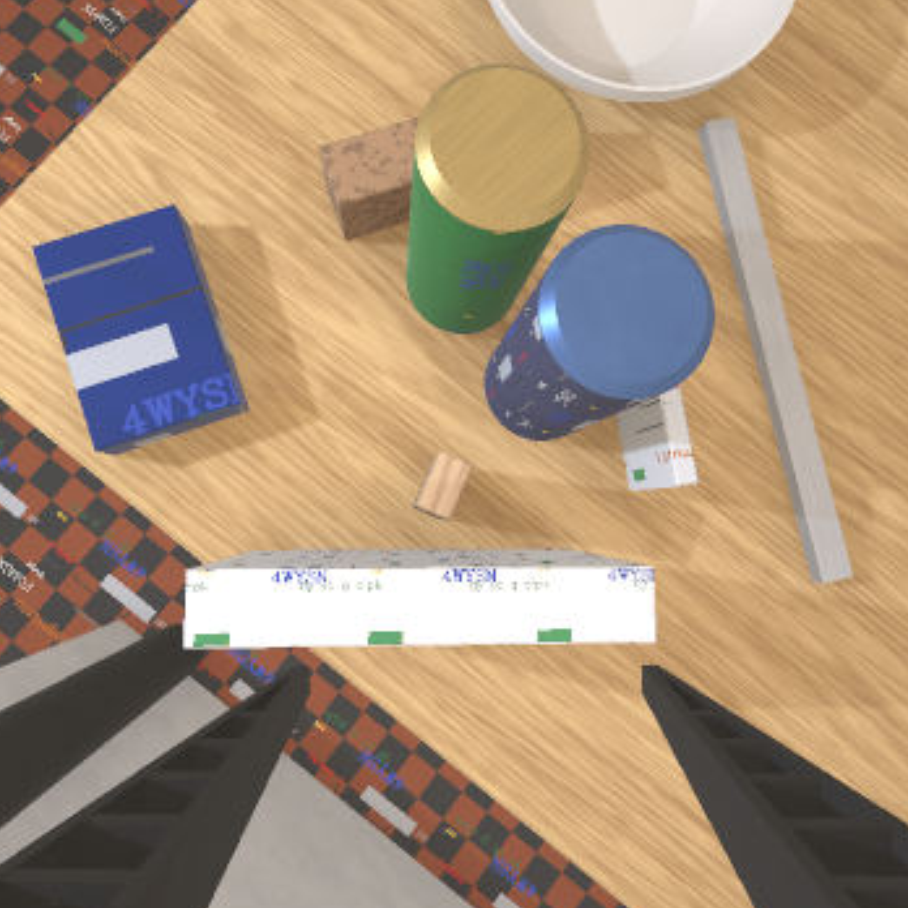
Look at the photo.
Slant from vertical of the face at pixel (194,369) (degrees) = 90
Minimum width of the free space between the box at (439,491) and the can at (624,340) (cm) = 3
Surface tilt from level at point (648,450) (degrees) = 90
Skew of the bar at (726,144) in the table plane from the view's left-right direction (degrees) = 78
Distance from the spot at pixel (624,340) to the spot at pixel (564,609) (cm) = 8
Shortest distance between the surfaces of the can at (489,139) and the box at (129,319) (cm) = 9
